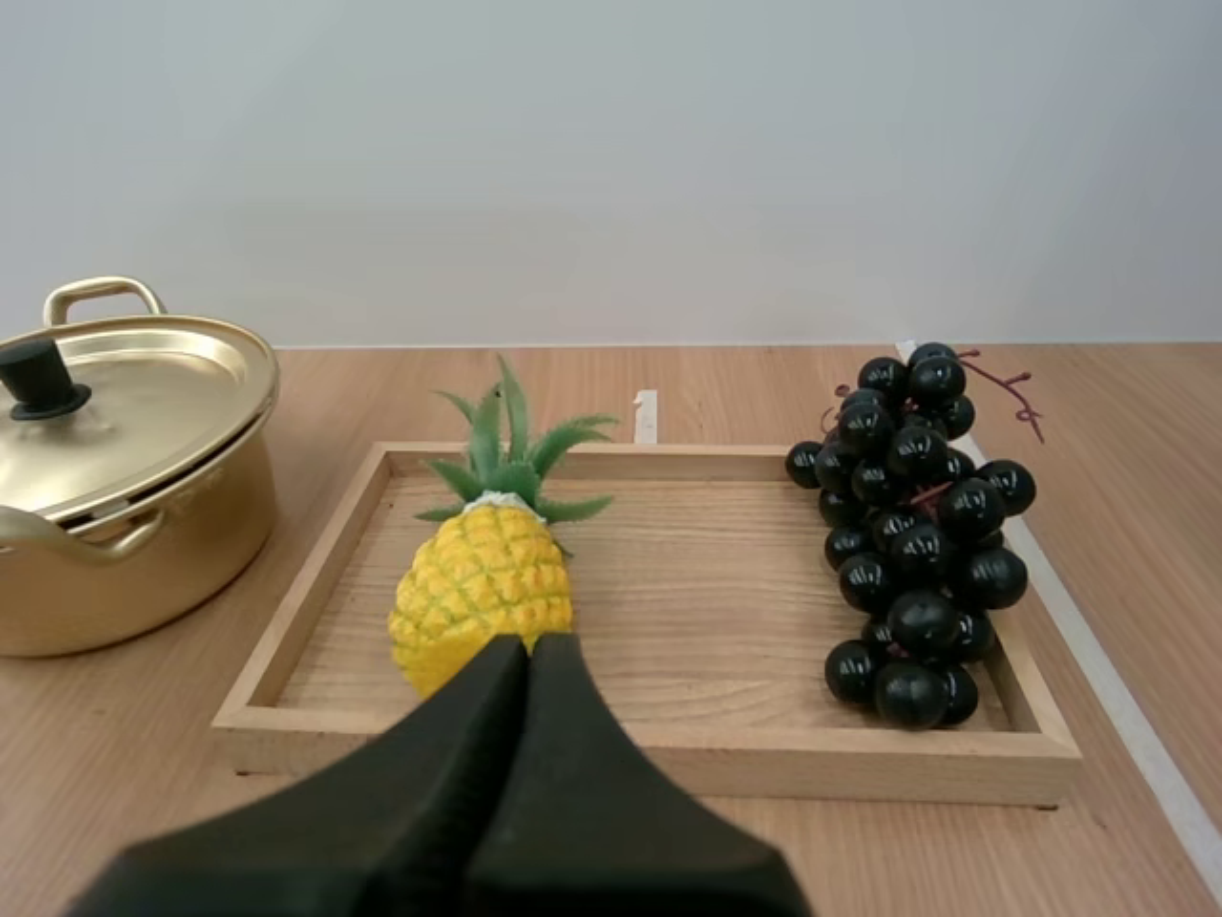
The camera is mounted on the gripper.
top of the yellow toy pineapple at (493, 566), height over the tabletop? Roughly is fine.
Its top is 68 mm up.
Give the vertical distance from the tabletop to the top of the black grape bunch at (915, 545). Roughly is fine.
Its top is 76 mm up.
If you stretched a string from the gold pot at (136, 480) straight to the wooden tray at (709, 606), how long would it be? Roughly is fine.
The distance is about 209 mm.
